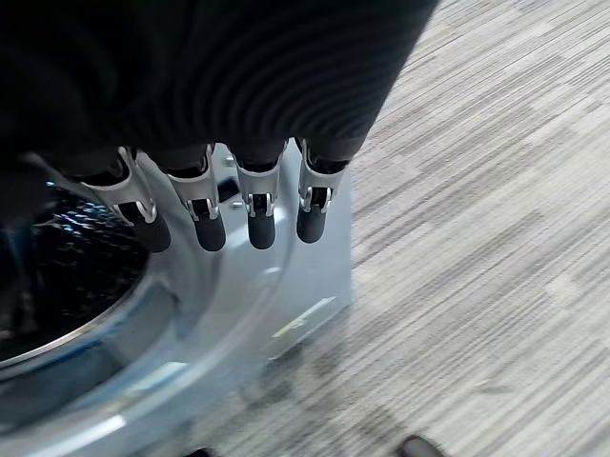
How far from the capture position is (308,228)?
0.14 m

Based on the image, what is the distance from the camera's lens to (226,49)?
0.137ft

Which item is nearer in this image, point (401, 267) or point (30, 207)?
point (30, 207)

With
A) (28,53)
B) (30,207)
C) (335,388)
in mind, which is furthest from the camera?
(335,388)

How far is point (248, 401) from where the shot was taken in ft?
1.79

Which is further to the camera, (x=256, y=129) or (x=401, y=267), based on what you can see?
(x=401, y=267)

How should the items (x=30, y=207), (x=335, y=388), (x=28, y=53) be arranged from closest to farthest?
(x=28, y=53), (x=30, y=207), (x=335, y=388)

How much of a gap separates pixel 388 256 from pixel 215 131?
24.33 inches

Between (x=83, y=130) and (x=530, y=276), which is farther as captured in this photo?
(x=530, y=276)

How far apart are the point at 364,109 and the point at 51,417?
20.2 centimetres

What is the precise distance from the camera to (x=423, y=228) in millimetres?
652

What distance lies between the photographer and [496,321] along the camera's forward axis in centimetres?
56.2

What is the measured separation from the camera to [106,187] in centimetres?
8.3

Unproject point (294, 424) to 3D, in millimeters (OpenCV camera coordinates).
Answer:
(8, 316, 526)

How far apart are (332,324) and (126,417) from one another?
450mm

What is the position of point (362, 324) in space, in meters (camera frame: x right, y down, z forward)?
(0.139, 0.156, 0.577)

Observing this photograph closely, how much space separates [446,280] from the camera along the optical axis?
0.60 m

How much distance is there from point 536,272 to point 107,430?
2.376 feet

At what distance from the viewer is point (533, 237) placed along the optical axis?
0.62 metres

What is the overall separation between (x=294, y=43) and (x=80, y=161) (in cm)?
5.1

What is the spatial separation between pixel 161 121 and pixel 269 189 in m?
0.08

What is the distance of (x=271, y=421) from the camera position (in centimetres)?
53.0

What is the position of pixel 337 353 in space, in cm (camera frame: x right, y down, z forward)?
(8.9, 20.7, 56.1)
